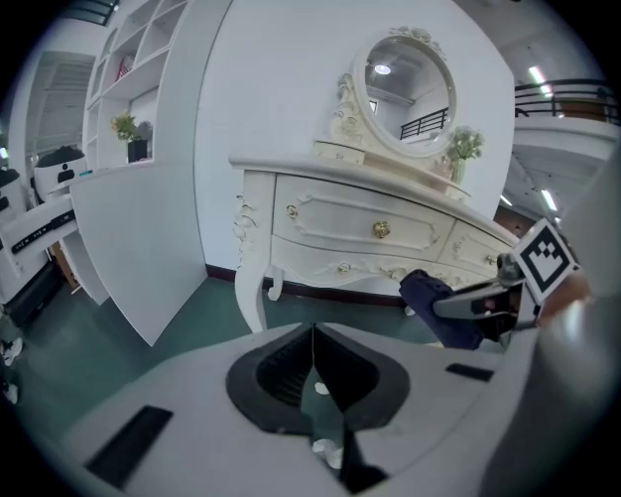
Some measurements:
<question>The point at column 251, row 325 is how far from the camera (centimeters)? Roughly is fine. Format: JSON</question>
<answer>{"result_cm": 44}</answer>
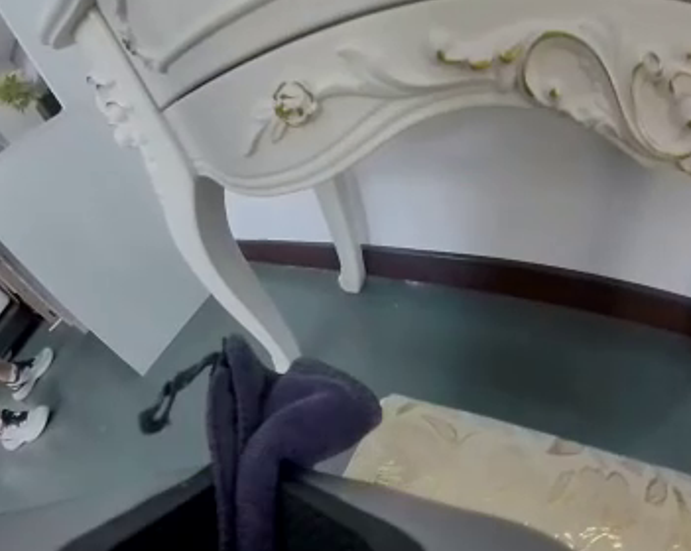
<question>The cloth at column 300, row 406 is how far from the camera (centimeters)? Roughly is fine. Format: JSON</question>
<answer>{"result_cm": 10}</answer>
